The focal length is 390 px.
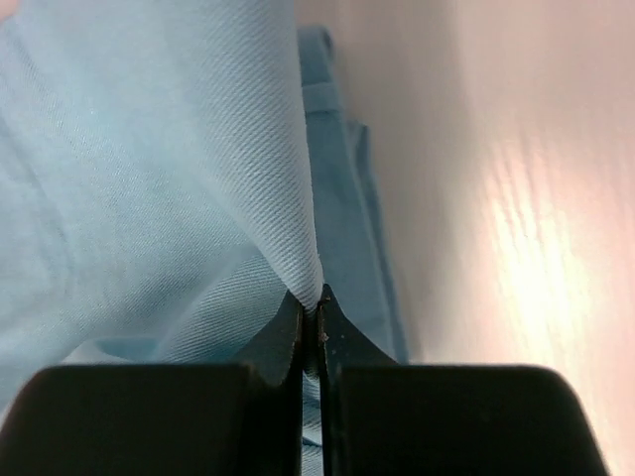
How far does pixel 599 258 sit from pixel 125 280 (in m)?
0.258

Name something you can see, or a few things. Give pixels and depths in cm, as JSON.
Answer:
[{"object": "blue cloth", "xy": [287, 229], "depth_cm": 12.4}]

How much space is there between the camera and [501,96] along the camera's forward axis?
178 mm

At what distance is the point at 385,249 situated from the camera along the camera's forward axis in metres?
0.213

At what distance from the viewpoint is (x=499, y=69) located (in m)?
0.175

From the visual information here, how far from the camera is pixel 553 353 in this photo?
0.674ft

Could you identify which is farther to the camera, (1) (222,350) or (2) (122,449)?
(1) (222,350)

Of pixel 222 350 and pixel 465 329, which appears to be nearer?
pixel 222 350

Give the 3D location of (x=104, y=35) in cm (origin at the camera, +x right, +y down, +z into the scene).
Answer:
(-10.6, -10.3, 19.3)

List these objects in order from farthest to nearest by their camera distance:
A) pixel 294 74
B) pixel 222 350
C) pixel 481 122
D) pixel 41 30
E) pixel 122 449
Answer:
pixel 41 30, pixel 481 122, pixel 222 350, pixel 294 74, pixel 122 449

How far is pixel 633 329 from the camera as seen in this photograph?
0.619 ft

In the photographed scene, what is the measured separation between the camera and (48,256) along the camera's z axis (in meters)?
0.255

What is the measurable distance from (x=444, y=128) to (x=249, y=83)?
0.356 feet

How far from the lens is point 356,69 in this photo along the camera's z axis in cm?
19.6

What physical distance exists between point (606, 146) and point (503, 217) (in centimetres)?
5.2

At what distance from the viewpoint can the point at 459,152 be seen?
19.1 cm

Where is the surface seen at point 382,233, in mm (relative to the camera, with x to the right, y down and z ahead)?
(36, -3, 211)
